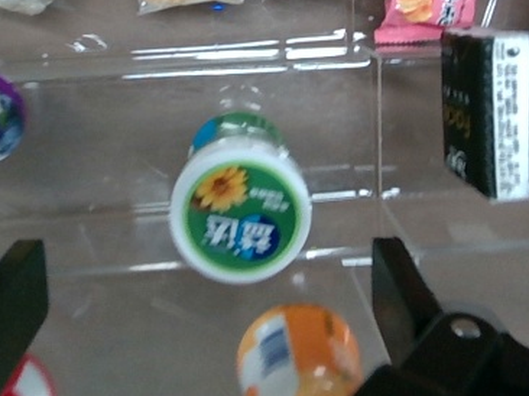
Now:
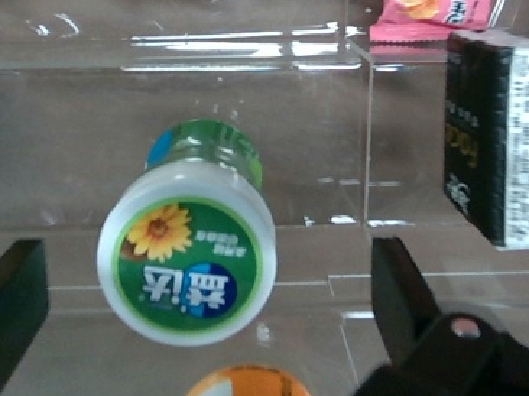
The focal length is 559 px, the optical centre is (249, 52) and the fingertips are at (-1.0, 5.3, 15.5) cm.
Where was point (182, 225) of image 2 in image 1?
[240, 183]
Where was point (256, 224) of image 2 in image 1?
[296, 185]
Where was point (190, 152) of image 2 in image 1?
[237, 131]
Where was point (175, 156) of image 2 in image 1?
[226, 134]
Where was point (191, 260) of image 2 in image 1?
[245, 212]
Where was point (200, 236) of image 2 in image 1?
[253, 192]
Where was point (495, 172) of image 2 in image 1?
[485, 138]
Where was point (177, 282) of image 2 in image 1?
[233, 229]
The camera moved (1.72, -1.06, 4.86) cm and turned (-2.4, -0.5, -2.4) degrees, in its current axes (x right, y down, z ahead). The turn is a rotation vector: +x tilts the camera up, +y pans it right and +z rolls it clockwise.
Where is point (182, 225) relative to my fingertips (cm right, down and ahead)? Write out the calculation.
Match in image 1: (240, 183)
Lens distortion: small
With the camera's turn undone = (240, 183) rotated by (2.4, 0.5, 2.4) degrees = (240, 158)
Disparity in y = 158 - 225 = -67 px
Pixels from centre = 158 - 52 = 106 px
Depth = (focal length * move down - pixels from centre * move ahead) / disparity = (559 * (-1.06) - 106 * 4.86) / (-67) = (-592.54 - 515.16) / (-67) = -1107.7 / (-67) = 16.5 cm
Right of the camera = (x - centre x) * depth / focal length = (182 - 249) * 16.5 / 559 = -2.0 cm
Down from the camera = (y - centre y) * depth / focal length = (225 - 52) * 16.5 / 559 = 5.1 cm
From the fingertips = (right, down, depth) - fingertips = (-2.0, 5.1, 16.5) - (-1.0, 5.3, 15.5) = (-1.0, -0.2, 1.0) cm
Would closing now pinch that exact spot? maybe
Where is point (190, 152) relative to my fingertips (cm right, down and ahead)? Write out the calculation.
Match in image 1: (237, 131)
Lens distortion: small
With the camera's turn undone = (237, 131) rotated by (2.4, 0.5, 2.4) degrees = (239, 107)
Disparity in x = 239 - 190 = 49 px
Pixels from centre = 239 - 249 = -10 px
Depth = (focal length * move right - pixels from centre * move ahead) / disparity = (559 * 1.72 - (-10) * 4.86) / 49 = (961.48 - (-48.6)) / 49 = 1010.08 / 49 = 20.6 cm
Right of the camera = (x - centre x) * depth / focal length = (190 - 249) * 20.6 / 559 = -2.2 cm
Down from the camera = (y - centre y) * depth / focal length = (152 - 52) * 20.6 / 559 = 3.7 cm
From the fingertips = (right, down, depth) - fingertips = (-2.2, 3.7, 20.6) - (-1.0, 5.3, 15.5) = (-1.2, -1.6, 5.1) cm
Would closing now pinch that exact spot? no
